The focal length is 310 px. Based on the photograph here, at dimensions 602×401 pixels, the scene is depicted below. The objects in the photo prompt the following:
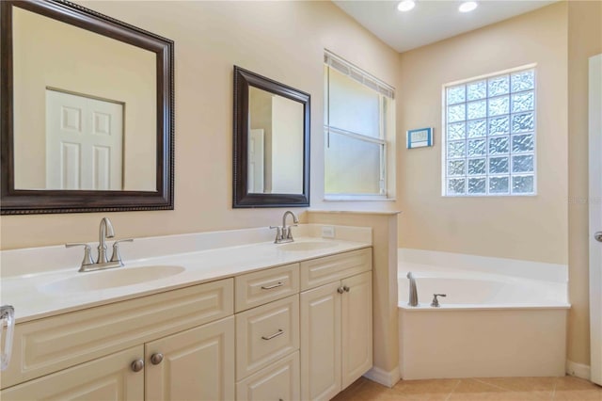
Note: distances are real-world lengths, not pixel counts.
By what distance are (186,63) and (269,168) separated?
785 mm

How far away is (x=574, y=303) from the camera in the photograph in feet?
6.66

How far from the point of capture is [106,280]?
4.16 ft

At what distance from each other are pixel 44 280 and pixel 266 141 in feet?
4.47

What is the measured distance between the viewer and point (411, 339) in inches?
79.9

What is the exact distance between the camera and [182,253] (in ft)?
5.32

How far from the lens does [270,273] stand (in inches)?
54.0

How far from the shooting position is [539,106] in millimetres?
2703

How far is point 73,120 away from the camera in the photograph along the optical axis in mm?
1304

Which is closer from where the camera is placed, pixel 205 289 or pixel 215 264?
pixel 205 289

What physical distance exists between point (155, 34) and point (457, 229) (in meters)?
3.01

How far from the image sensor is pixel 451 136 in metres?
3.23

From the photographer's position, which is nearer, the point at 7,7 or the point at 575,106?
the point at 7,7

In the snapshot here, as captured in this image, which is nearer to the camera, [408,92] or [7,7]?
[7,7]

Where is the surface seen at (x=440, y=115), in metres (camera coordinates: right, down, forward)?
(1.45, -0.89, 3.25)

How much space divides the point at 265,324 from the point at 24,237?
0.99 m

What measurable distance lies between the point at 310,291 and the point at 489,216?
225 centimetres

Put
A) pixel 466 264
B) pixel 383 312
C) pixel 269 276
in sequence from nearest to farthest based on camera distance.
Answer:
pixel 269 276
pixel 383 312
pixel 466 264

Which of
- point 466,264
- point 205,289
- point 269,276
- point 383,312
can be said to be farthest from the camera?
point 466,264

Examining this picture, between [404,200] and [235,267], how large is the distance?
2.66 metres

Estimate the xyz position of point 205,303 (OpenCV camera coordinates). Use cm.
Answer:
(-35, 37, 113)

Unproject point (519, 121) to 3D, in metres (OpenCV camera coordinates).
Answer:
(1.97, -0.71, 2.82)

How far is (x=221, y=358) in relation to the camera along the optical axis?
1.17 meters
